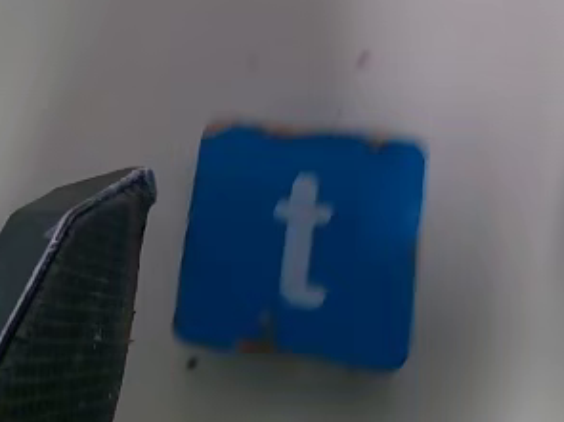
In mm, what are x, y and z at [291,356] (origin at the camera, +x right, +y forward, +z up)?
(1, 106, -20)

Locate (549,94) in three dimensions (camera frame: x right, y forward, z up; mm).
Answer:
(41, 113, 18)

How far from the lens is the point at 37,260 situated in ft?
0.235

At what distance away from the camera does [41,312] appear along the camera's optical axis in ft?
0.226

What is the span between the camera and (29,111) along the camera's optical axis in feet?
0.383

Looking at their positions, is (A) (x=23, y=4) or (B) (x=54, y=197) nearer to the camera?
(B) (x=54, y=197)

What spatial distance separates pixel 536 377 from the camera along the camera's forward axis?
0.351 feet

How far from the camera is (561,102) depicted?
0.370 feet

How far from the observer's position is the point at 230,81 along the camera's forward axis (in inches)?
4.42

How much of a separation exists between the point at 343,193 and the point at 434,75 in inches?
0.99

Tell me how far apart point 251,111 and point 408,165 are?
24mm

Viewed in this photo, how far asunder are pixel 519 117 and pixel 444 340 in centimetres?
3.5

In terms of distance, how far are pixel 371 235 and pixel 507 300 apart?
2.2 centimetres

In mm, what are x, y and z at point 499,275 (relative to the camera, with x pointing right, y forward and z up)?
(31, 109, -9)

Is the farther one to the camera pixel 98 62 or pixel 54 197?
pixel 98 62

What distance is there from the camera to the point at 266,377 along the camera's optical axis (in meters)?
0.105

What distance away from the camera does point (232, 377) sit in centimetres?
10.5

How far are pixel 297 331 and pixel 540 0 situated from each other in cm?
6.4

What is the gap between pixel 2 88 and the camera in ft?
0.387
